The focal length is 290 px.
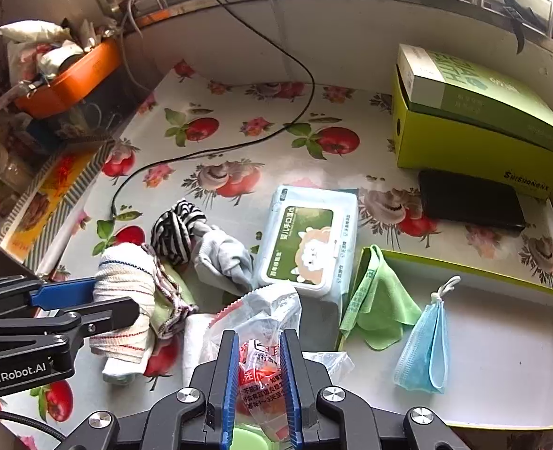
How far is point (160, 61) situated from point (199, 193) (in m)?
0.38

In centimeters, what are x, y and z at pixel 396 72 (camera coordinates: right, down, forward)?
(18.3, -23.6, 37.0)

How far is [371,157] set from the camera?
1.313 ft

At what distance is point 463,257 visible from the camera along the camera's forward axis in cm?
29.3

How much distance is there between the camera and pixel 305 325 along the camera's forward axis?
24.2cm

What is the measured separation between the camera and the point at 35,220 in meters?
0.49

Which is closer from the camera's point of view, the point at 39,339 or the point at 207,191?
the point at 39,339

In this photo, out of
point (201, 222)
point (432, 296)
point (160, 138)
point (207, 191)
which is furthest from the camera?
point (160, 138)

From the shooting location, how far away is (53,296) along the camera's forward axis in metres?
0.15

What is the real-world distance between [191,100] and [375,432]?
611mm

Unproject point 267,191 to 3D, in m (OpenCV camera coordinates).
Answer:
(-0.012, -0.046, 0.392)

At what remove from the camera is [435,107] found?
28.6 cm

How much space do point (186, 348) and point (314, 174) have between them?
0.908ft

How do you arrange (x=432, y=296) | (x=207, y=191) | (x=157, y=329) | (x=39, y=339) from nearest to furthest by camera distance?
(x=39, y=339) < (x=432, y=296) < (x=157, y=329) < (x=207, y=191)

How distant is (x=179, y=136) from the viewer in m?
0.51

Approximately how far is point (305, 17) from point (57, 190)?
0.62 m

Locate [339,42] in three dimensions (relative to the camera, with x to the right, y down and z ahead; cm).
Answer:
(11.3, -31.9, 42.2)

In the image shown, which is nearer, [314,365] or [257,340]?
[314,365]

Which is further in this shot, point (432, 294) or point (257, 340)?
point (432, 294)

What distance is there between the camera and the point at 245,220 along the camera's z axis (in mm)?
369

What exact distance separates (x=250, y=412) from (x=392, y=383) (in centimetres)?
18.3

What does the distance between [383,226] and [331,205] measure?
92 millimetres

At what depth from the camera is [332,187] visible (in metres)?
0.38
